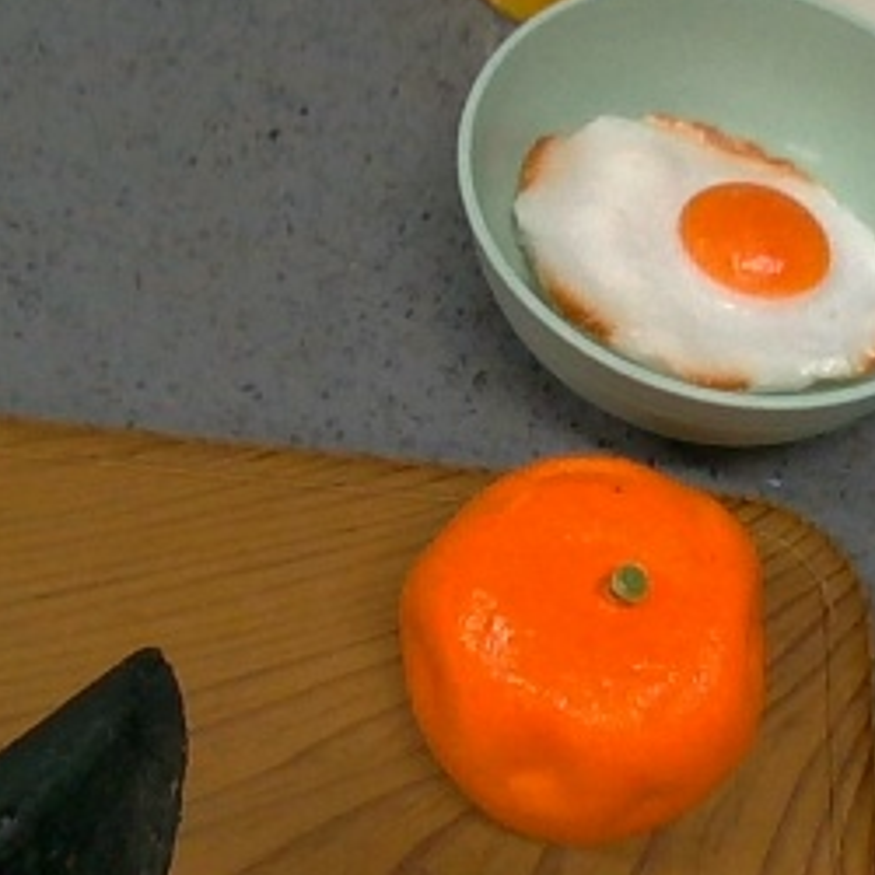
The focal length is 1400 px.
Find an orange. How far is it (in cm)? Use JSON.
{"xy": [582, 642], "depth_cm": 25.4}
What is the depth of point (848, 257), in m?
0.375
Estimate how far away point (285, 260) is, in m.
0.373
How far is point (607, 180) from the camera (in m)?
0.366
